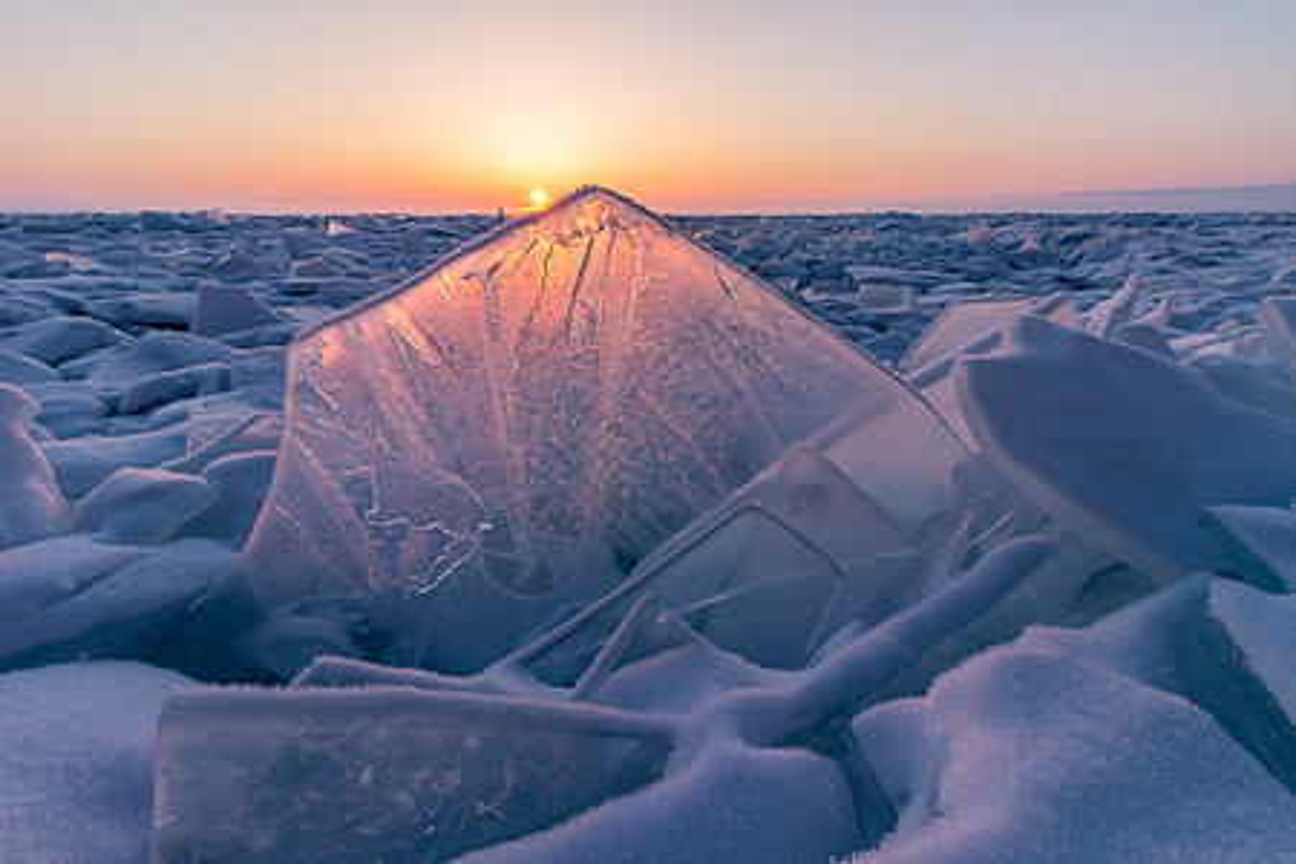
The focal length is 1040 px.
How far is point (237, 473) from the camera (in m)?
1.74
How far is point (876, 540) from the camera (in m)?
1.36
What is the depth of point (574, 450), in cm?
140.4
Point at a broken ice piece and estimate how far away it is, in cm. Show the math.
Position in the image: (548, 430)
Endpoints: (185, 637), (853, 349)
Size in the image = sqrt((853 - 185)**2 + (637 - 349)**2) = 727 px
Actual size ~ 100.0 cm
Depth = focal length * actual size / size in the image = 1040 * 100.0 / 727 = 143.1 cm
